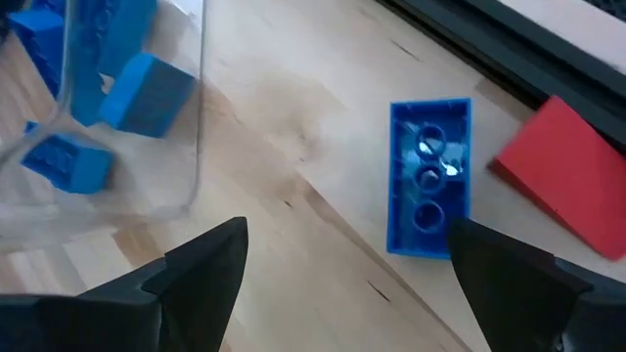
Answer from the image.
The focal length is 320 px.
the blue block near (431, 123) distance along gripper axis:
34 millimeters
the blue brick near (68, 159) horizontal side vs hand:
Left
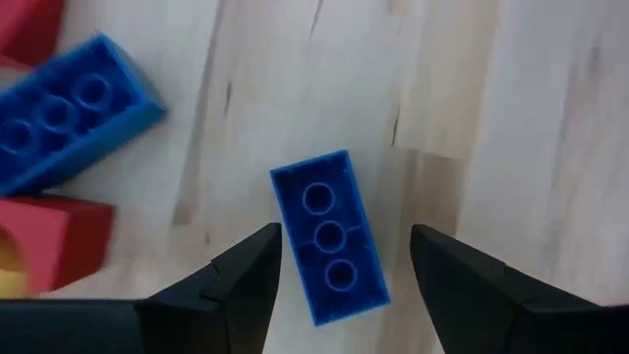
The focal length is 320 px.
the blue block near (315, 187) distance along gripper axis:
25 millimeters
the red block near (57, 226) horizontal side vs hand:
Left
